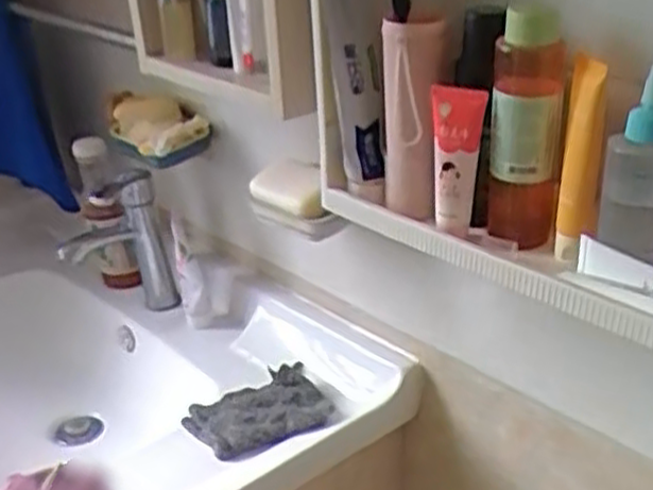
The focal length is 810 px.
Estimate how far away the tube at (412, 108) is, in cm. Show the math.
Opposite edges: (415, 22), (415, 220)
Physical size ≈ 16.0 cm
Size in the image = 220 − 22 = 198 px
Distance = focal length × physical size / size in the image = 810 × 16.0 / 198 = 65.5 cm
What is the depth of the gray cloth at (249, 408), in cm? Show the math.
Opposite edges: (199, 441), (318, 388)
Physical size ≈ 13.9 cm
Size in the image = √((318 − 199)² + (441 − 388)²) = 130 px
Distance = focal length × physical size / size in the image = 810 × 13.9 / 130 = 86.6 cm
